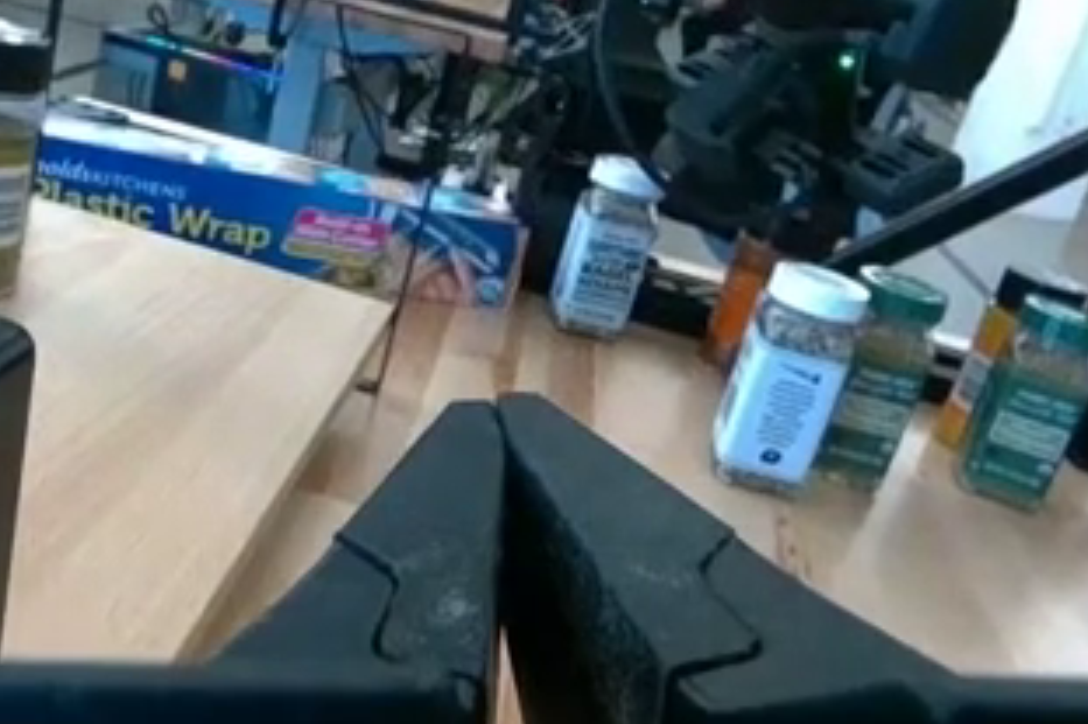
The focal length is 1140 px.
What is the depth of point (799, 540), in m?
0.518
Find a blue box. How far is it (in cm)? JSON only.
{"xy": [320, 222], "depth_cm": 68.0}
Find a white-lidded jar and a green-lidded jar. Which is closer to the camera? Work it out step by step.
White-lidded jar: pixel (795, 362), depth ≈ 53.2 cm
Green-lidded jar: pixel (1026, 414), depth ≈ 60.4 cm
Compare the depths: 53.2 < 60.4
Answer: white-lidded jar
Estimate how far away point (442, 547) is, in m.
0.073
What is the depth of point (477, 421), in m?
0.099
